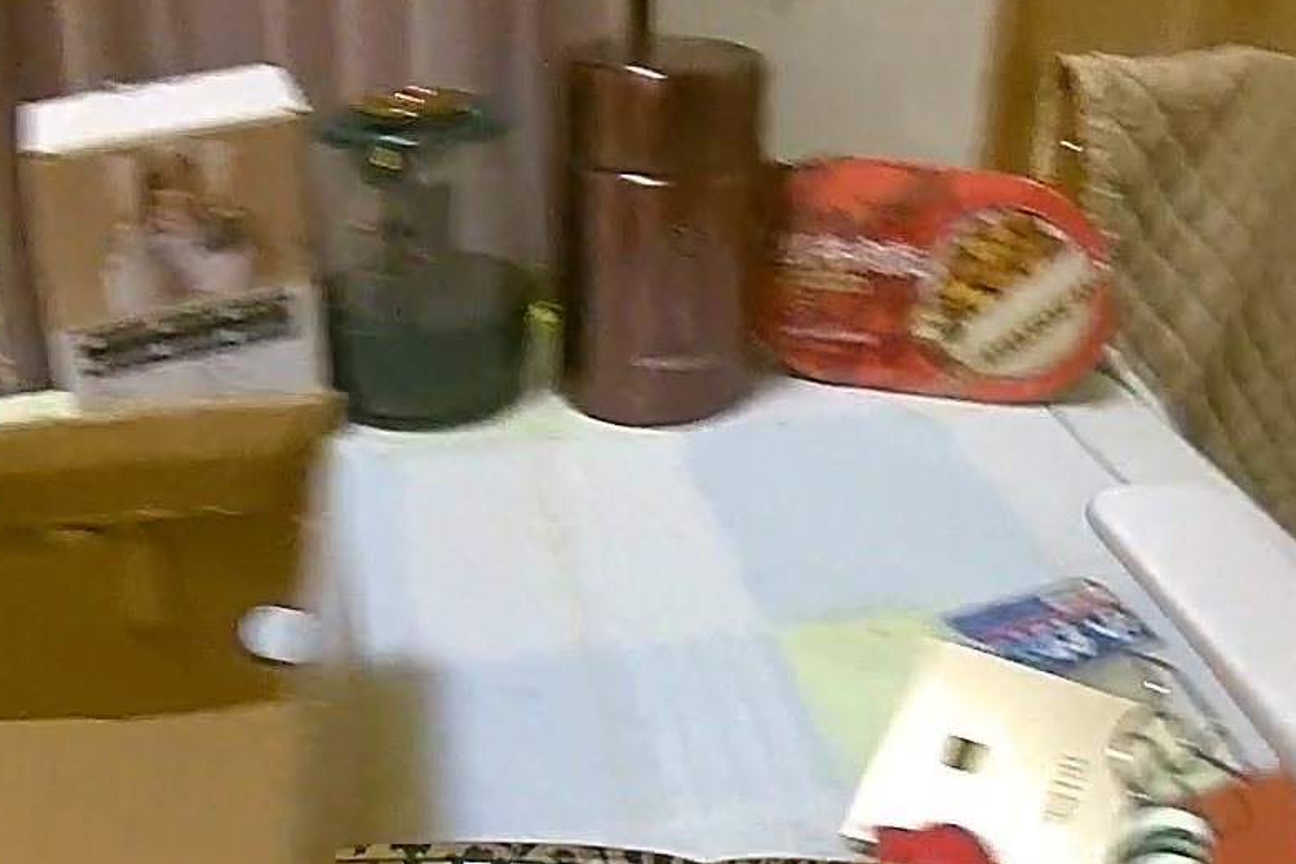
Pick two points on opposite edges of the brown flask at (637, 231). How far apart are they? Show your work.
Physical span ~ 11.1 cm
Endpoints: (560, 231), (770, 231)
Apparent span = 770 - 560 = 210 px
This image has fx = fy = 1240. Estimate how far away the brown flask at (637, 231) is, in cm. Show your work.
Depth = focal length * physical span / apparent span = 1240 * 11.1 / 210 = 65.5 cm
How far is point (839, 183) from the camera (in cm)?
66.7
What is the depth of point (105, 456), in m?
0.38
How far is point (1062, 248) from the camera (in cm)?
66.0
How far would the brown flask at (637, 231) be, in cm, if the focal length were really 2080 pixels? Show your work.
Depth = focal length * physical span / apparent span = 2080 * 11.1 / 210 = 109.9 cm
